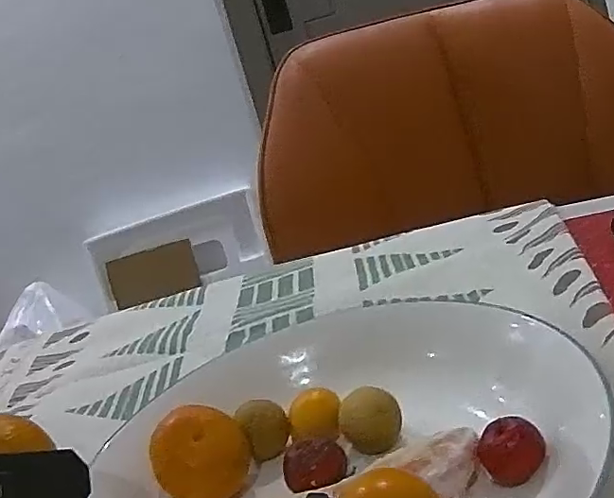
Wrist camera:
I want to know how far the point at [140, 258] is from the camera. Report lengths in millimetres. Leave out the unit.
1767

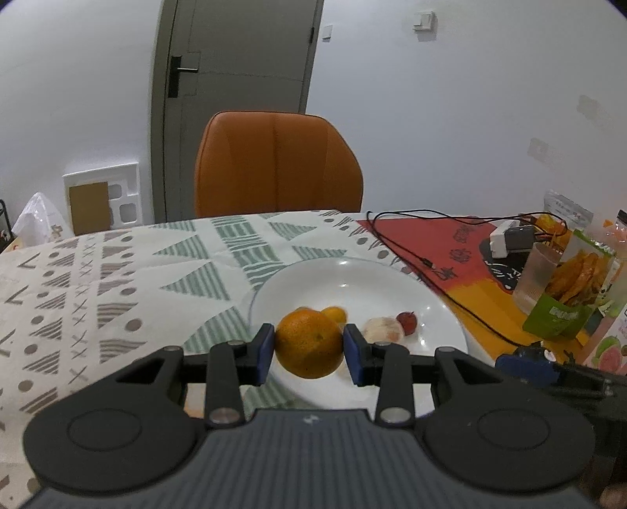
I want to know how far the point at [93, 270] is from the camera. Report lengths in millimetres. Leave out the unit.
294

